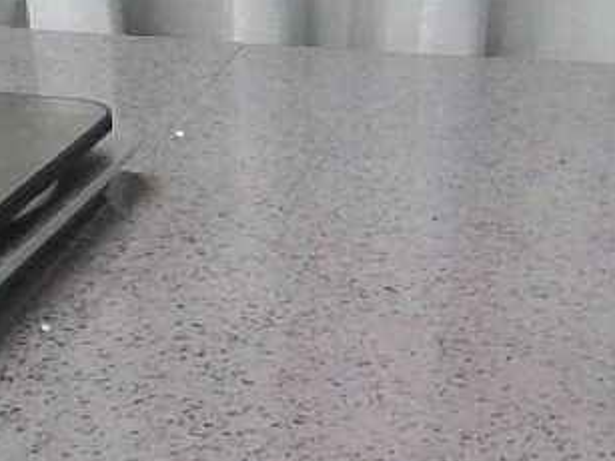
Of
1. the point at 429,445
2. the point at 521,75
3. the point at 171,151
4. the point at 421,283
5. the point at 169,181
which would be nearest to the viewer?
the point at 429,445

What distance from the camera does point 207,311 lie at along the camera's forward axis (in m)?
0.340

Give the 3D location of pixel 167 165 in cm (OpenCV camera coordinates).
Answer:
(-6.6, -3.0, 47.0)

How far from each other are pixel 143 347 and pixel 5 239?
0.062m

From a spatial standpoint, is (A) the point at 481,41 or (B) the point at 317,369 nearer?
(B) the point at 317,369

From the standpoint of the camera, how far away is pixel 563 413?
0.284m

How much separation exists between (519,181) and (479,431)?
0.206m

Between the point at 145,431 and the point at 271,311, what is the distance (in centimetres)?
7.8

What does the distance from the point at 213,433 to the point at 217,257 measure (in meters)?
0.115

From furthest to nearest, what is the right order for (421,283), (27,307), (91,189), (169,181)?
(169,181) → (91,189) → (421,283) → (27,307)

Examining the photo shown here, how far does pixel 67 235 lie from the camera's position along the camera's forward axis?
0.387 metres

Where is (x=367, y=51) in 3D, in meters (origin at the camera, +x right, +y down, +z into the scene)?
(0.042, -0.123, 0.686)

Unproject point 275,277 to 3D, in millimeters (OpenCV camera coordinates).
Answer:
(-12, 17, 363)

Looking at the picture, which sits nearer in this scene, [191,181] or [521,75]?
[191,181]

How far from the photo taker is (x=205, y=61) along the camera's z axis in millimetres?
653

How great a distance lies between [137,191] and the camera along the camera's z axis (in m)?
0.440

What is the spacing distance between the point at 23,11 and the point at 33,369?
517 millimetres

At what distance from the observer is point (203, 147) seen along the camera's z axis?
495mm

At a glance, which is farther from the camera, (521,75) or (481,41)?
(481,41)

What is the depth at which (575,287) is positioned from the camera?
359mm

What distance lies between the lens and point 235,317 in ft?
1.101

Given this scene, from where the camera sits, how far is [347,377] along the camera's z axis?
0.989ft

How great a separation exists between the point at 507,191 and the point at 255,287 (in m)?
0.148
